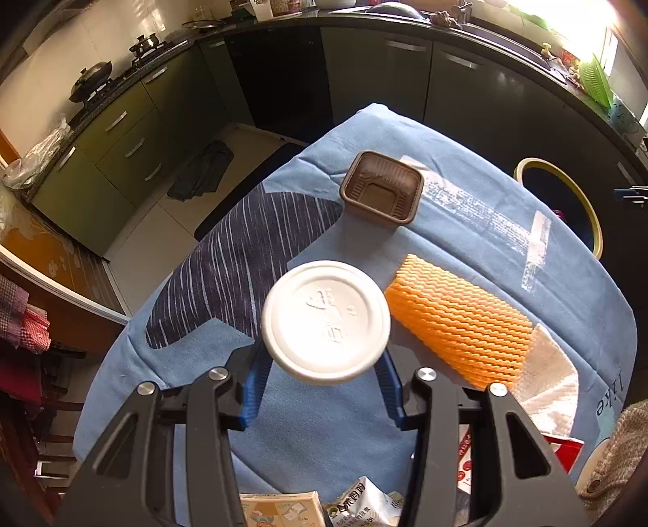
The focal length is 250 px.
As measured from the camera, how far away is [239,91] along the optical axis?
43.60 inches

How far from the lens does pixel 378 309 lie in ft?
0.305

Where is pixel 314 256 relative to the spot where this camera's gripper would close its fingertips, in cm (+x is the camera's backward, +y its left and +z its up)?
(-8.8, 0.6, 4.3)

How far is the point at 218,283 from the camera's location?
208 millimetres

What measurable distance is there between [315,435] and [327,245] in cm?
16.2

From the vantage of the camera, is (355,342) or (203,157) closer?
(355,342)

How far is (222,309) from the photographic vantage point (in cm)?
20.4

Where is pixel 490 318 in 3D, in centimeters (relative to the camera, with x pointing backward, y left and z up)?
(-15.8, -13.2, -4.0)

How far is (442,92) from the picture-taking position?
0.553 m

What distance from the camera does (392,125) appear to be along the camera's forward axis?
0.882 ft

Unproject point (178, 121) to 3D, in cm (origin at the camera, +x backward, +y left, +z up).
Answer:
(-111.4, 84.6, 85.3)

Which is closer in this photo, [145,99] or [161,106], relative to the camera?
[145,99]

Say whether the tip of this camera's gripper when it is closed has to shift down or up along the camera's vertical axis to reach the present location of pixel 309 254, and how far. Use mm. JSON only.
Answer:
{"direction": "up", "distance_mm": 45}

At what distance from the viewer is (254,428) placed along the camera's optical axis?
16.7 cm

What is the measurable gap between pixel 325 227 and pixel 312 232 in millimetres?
13

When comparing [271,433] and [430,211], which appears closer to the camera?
[271,433]

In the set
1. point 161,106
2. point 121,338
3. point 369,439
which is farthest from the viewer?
point 161,106

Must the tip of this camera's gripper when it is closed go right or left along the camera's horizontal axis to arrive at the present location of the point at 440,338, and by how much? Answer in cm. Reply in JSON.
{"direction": "right", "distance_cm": 8.6}

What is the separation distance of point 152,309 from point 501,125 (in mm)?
880

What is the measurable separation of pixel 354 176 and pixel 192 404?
0.711 feet

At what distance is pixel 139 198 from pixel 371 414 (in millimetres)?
1632

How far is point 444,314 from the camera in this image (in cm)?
16.2

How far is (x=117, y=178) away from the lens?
3.227 feet

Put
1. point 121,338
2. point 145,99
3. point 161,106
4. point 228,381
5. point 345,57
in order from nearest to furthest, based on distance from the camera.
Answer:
point 228,381 < point 121,338 < point 345,57 < point 145,99 < point 161,106

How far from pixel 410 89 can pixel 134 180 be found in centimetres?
146.0

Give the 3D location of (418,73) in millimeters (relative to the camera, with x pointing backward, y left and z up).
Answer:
(-545, -295, 582)

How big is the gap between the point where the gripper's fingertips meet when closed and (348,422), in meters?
0.094
